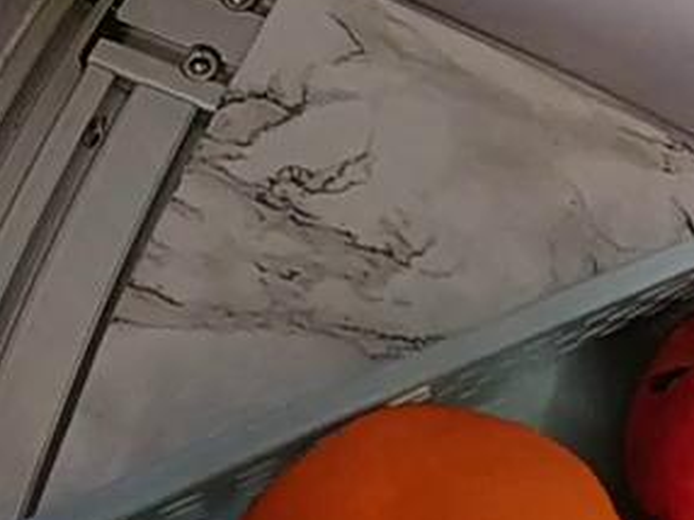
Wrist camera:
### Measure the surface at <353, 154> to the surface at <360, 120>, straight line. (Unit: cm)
about 1.2 cm

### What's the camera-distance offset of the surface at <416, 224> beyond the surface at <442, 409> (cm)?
about 10.6 cm

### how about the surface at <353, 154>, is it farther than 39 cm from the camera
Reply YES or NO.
NO

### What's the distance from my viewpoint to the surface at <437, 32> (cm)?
about 25.8 cm

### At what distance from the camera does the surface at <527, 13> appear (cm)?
about 26.0 cm

